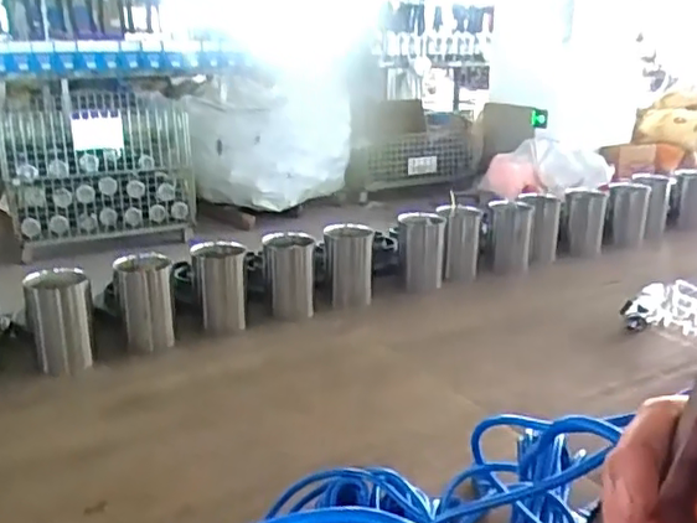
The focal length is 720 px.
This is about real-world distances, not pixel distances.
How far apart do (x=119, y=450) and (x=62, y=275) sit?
0.35m

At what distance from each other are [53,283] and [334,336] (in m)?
0.44

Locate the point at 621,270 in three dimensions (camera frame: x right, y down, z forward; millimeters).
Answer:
(588, 20, 1554)

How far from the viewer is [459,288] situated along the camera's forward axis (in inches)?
54.12

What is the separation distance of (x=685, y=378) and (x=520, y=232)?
584 mm

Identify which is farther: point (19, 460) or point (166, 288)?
point (166, 288)

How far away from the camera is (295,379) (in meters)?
1.02

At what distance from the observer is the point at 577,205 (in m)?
1.67

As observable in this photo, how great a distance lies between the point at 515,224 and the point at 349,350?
1.997ft

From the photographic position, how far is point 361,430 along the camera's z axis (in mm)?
893

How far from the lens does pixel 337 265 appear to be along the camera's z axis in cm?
131.4

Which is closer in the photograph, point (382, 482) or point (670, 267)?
point (382, 482)

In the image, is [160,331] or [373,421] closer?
[373,421]

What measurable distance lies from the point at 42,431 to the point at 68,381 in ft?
0.47

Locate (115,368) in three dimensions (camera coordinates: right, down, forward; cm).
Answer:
(-34.8, 16.1, 108.1)

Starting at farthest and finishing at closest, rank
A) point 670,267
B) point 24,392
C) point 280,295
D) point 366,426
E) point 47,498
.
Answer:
point 670,267
point 280,295
point 24,392
point 366,426
point 47,498

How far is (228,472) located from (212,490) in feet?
0.11

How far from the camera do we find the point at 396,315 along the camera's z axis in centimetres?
124.8

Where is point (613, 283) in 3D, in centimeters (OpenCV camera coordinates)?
(53.9, 4.4, 147.1)

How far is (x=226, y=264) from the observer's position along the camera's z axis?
3.863 feet

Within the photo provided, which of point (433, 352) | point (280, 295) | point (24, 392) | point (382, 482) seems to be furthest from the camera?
point (280, 295)

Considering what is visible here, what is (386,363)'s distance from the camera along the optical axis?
1.07 metres

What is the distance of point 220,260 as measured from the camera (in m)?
1.16
